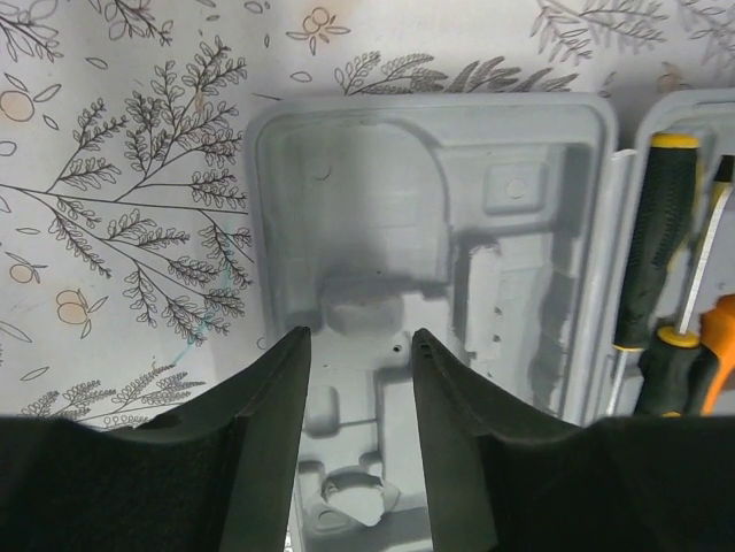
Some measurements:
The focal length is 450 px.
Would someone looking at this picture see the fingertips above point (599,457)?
Yes.

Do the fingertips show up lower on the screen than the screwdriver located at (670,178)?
Yes.

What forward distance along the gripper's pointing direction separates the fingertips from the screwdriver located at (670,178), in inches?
It's 1.7 inches.

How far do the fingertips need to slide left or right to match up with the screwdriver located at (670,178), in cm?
Approximately 10.7 centimeters right.

